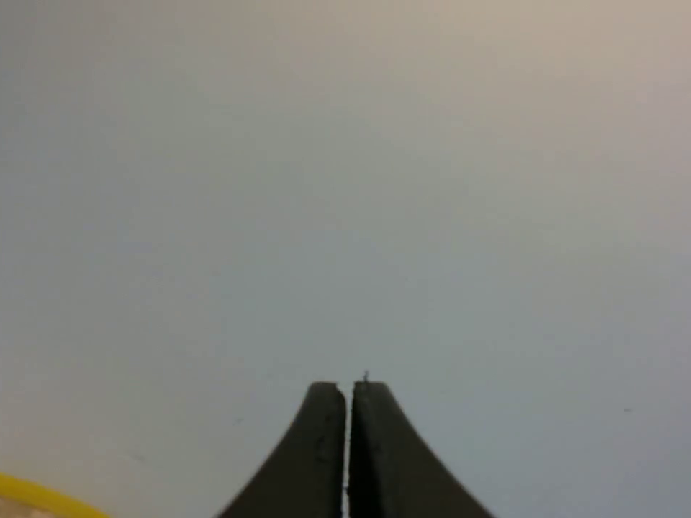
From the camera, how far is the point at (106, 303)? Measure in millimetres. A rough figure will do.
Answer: 565 mm
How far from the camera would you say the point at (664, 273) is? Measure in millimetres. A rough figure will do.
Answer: 601 mm
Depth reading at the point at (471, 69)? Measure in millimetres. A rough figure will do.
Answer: 569 mm
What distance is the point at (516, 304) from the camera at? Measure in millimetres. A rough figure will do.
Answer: 587 mm
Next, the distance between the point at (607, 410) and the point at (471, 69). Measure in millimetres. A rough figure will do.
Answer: 334 mm
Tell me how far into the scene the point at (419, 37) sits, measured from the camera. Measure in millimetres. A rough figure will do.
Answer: 565 mm
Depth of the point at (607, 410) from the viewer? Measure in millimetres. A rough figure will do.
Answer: 602 mm
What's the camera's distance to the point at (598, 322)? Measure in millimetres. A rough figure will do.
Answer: 596 mm
